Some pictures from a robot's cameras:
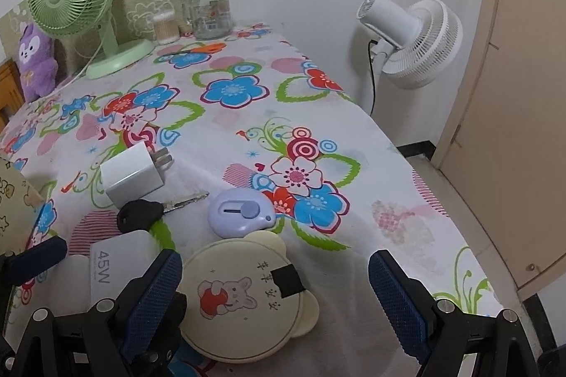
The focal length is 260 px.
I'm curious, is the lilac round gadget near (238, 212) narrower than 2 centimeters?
no
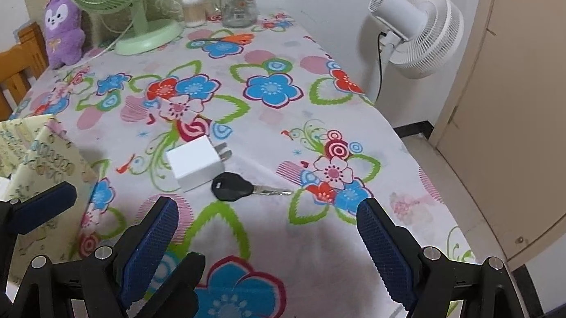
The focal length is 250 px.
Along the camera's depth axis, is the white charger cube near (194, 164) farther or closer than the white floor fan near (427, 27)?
closer
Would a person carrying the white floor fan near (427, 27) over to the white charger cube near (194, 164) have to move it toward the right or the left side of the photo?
left
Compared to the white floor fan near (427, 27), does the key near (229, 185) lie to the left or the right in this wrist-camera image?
left
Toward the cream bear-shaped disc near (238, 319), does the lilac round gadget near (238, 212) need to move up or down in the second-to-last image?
down
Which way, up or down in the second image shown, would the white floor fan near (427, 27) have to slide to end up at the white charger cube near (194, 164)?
down
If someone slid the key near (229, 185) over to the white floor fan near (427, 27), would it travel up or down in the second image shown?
up
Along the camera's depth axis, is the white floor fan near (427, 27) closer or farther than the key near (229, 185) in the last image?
farther
